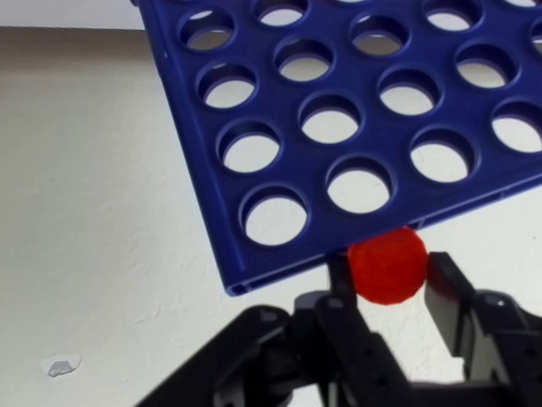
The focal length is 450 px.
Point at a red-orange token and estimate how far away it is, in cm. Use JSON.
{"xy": [387, 260], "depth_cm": 16.2}
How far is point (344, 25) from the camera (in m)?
0.197
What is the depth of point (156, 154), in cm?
35.1
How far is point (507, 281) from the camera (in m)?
0.457
